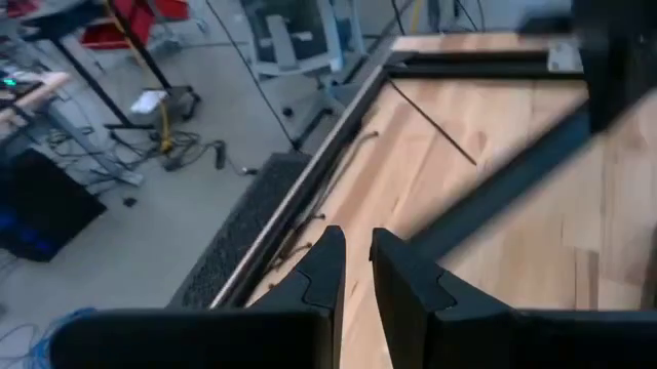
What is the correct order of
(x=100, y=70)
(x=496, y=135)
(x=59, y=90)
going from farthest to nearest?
(x=100, y=70) → (x=59, y=90) → (x=496, y=135)

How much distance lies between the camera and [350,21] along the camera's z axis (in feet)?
5.39

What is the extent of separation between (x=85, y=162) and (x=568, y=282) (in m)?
2.83

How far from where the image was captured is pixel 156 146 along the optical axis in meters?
2.55

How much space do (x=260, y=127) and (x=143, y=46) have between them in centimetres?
116.9

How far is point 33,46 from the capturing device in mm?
2212

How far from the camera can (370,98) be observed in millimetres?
648

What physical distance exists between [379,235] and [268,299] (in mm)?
47

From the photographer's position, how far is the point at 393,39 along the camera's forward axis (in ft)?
8.57

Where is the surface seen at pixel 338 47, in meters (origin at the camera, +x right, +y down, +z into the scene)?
(0.034, -0.669, 1.581)

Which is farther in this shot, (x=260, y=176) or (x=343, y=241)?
(x=260, y=176)

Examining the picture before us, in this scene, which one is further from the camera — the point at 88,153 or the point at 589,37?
the point at 88,153

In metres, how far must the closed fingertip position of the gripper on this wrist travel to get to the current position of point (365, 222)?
0.35

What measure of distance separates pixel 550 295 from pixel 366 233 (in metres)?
0.21

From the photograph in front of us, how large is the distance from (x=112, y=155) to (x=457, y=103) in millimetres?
2678

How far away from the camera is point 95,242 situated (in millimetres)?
1984

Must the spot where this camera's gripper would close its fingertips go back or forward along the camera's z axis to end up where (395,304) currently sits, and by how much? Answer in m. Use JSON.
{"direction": "back", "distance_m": 0.029}

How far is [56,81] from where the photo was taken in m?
1.64

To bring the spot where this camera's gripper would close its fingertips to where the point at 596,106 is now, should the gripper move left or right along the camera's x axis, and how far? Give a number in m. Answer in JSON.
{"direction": "right", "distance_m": 0.222}

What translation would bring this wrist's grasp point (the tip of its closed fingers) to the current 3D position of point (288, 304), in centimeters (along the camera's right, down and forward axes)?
(-1.8, 0.2, -5.0)

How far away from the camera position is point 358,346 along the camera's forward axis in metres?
0.35

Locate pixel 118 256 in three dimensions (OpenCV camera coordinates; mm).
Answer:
(-1188, 386, 1843)

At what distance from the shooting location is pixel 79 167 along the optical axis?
2.30 m

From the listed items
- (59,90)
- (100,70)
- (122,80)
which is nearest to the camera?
(59,90)

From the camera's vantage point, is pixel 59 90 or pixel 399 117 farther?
pixel 59 90

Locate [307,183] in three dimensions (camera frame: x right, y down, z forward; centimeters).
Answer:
(-3.7, -0.6, 52.6)

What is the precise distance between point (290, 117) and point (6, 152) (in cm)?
155.7
